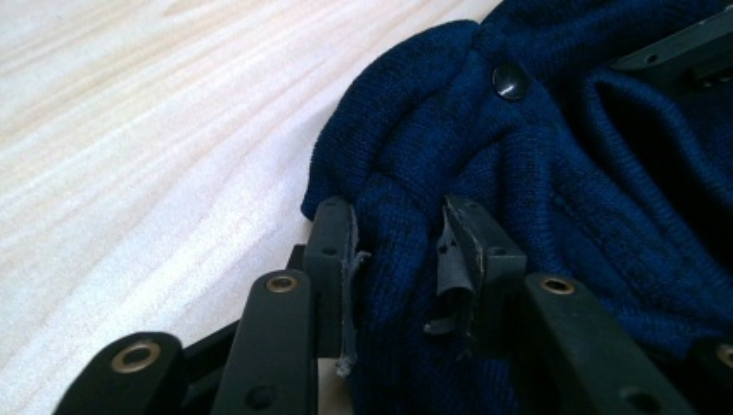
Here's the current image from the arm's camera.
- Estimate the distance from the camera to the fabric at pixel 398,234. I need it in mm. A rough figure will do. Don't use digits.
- Eighty-four millimetres
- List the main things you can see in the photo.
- A dark blue knit garment with a shiny dark button, black gripper fingers with worn grey padding, and a pale wood-grain surface.
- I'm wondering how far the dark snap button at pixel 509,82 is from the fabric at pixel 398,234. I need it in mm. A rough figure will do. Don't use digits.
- Fifty-six millimetres
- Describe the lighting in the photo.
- The light is brighter on the left side, while the folds of the fabric on the right fall into dark shadow.
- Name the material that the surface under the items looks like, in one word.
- Wood
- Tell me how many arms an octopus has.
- An octopus has eight arms.
